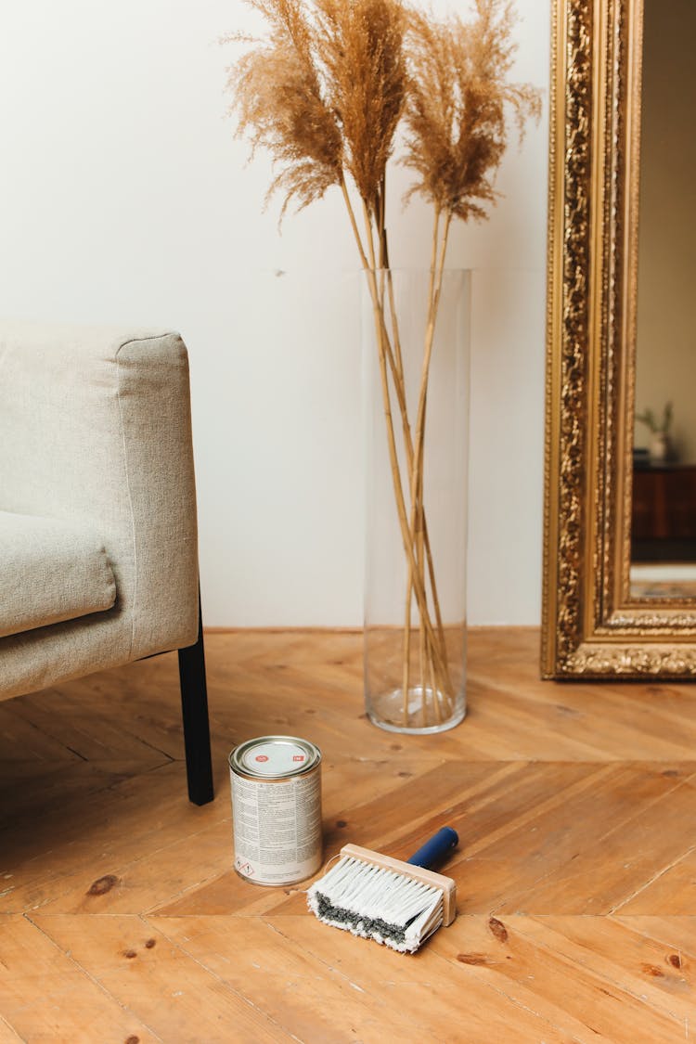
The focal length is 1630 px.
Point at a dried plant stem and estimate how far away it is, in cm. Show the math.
Position in the image: (417, 510)
Edges: (345, 185), (437, 719)
Span in pixels = √((437 − 345)² + (719 − 185)²) = 542 px
Real span ≈ 72.1 cm
Depth = focal length × real span / span in pixels = 1630 × 72.1 / 542 = 216.8 cm
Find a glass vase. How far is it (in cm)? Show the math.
Position in the image: (414, 498)
Edges: (414, 733), (418, 273)
Span in pixels = √((418 − 414)² + (733 − 273)²) = 460 px
Real span ≈ 61.3 cm
Depth = focal length × real span / span in pixels = 1630 × 61.3 / 460 = 217.2 cm
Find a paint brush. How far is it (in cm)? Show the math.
Position in the image: (388, 894)
Edges: (308, 904), (455, 886)
Span in pixels = √((455 − 308)² + (904 − 886)²) = 148 px
Real span ≈ 15.5 cm
Depth = focal length × real span / span in pixels = 1630 × 15.5 / 148 = 170.7 cm
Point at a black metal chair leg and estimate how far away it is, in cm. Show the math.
Position in the image: (195, 719)
Edges: (199, 599), (199, 803)
Span in pixels = 803 − 599 = 204 px
Real span ≈ 24.4 cm
Depth = focal length × real span / span in pixels = 1630 × 24.4 / 204 = 195.0 cm
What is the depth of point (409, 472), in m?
2.151
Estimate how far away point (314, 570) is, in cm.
259.2
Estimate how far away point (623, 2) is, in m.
2.184
